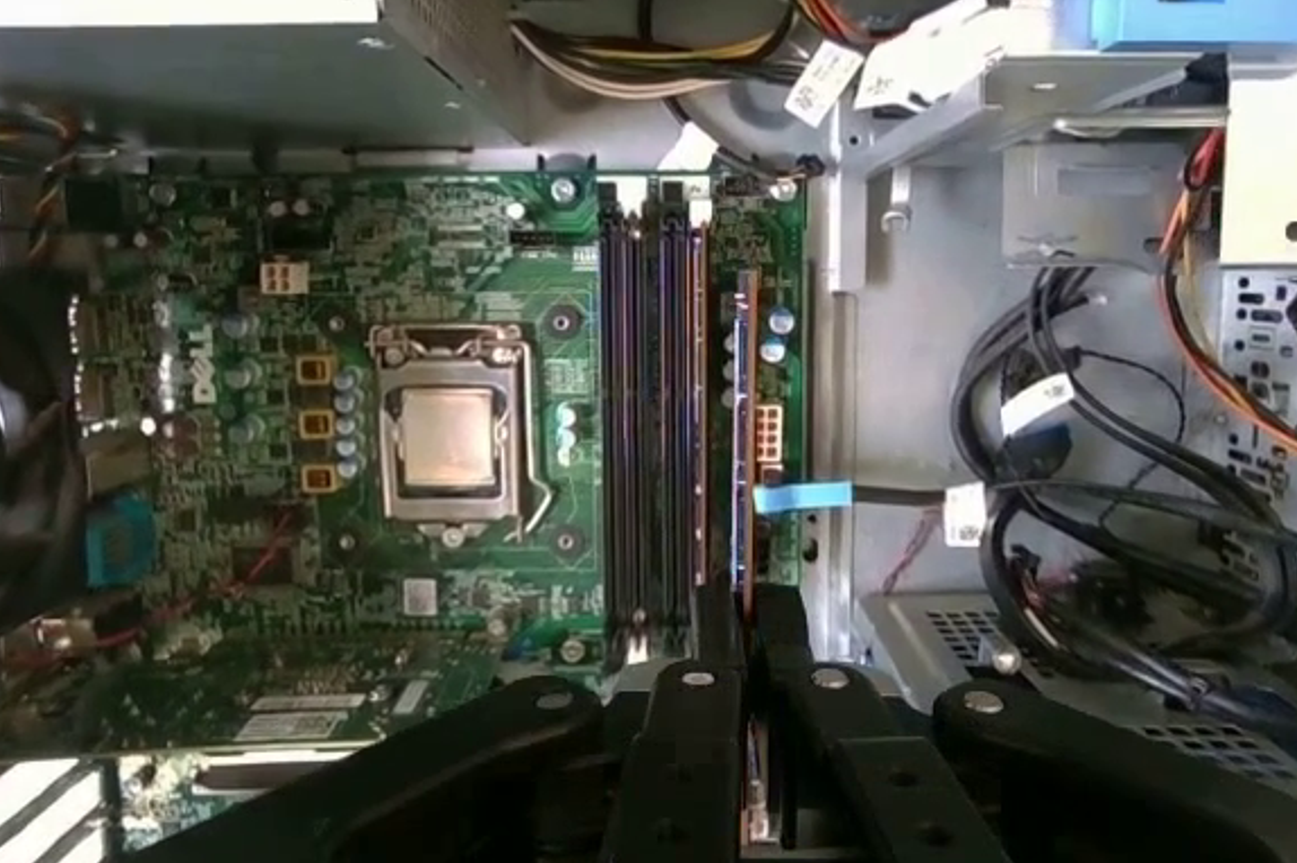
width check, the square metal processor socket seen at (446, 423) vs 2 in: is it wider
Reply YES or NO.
NO

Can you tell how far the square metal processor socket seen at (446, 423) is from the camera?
11.7 in

